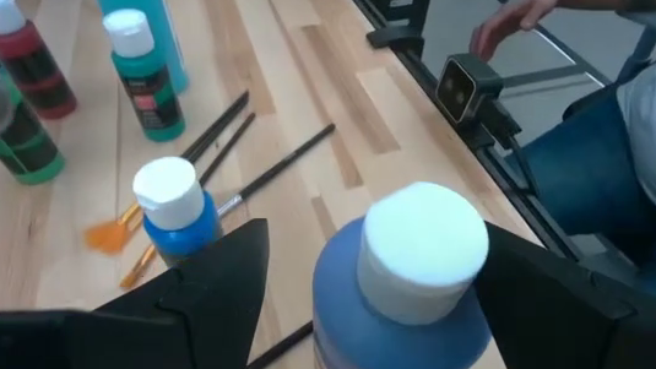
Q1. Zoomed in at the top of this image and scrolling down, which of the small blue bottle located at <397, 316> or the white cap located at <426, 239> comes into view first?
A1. the white cap

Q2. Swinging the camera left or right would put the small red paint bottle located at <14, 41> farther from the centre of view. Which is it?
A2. right

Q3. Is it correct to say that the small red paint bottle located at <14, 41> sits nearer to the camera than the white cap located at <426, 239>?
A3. no

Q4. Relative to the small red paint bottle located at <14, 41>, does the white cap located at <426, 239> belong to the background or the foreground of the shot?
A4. the foreground

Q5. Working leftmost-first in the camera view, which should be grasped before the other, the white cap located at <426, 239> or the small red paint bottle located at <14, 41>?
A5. the small red paint bottle

